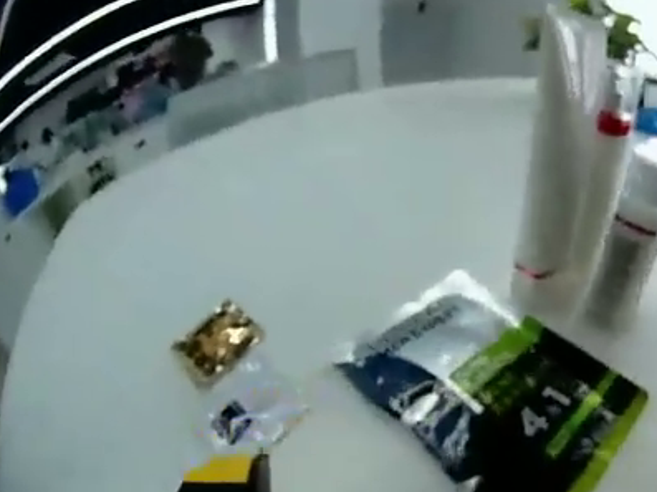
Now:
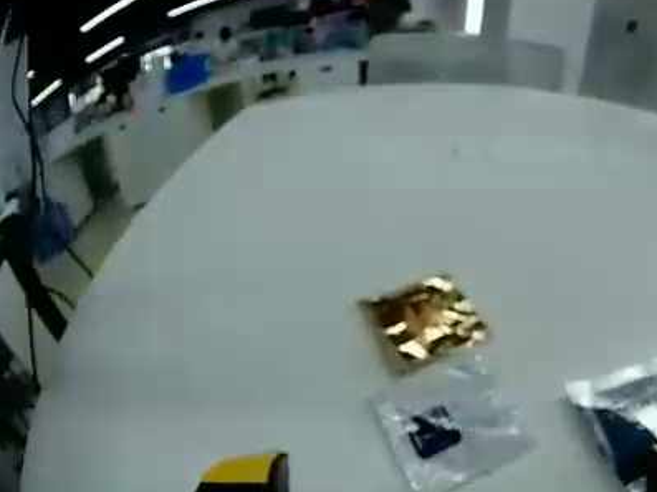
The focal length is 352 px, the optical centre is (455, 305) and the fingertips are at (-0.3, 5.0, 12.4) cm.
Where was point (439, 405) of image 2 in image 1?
[233, 402]
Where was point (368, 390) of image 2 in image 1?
[188, 410]
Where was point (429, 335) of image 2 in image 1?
[220, 352]
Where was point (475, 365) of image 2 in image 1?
[256, 361]
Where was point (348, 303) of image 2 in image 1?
[165, 351]
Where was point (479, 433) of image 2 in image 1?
[265, 412]
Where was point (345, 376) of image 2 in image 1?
[172, 408]
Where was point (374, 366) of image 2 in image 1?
[190, 390]
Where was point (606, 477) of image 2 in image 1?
[382, 416]
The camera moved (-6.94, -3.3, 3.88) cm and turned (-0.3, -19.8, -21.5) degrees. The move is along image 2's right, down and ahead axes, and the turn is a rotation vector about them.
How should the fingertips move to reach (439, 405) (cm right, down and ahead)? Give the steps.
Match in image 1: (233, 402)
Lens distortion: too large to triangulate
Depth: about 17.1 cm
Right of the camera = (x - centre x) * depth / focal length = (439 - 455) * 17.1 / 352 = -0.8 cm
Down from the camera = (y - centre y) * depth / focal length = (405 - 305) * 17.1 / 352 = 4.9 cm
Offset = (right, down, depth) - fingertips = (-0.8, 4.9, 17.1) - (-0.3, 5.0, 12.4) = (-0.5, -0.1, 4.7) cm
Between the fingers? no
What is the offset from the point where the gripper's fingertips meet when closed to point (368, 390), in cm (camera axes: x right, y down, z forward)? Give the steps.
Match in image 1: (188, 410)
Lens distortion: large, but it has little effect on this depth
Without the rotation = (188, 410) rotated by (0.3, 19.8, 21.5) degrees = (328, 323)
Parallax in y = 323 - 390 = -67 px
Pixels from centre = 323 - 305 = 18 px
Depth = (focal length * move down - pixels from centre * move ahead) / parallax = (352 * (-3.3) - 18 * 3.88) / (-67) = (-1161.6 - 69.84) / (-67) = -1231.44 / (-67) = 18.4 cm
Right of the camera: about -4.7 cm
Down from the camera: about 4.6 cm
Offset = (right, down, depth) - fingertips = (-4.7, 4.6, 18.4) - (-0.3, 5.0, 12.4) = (-4.4, -0.4, 6.0) cm
Between the fingers? no
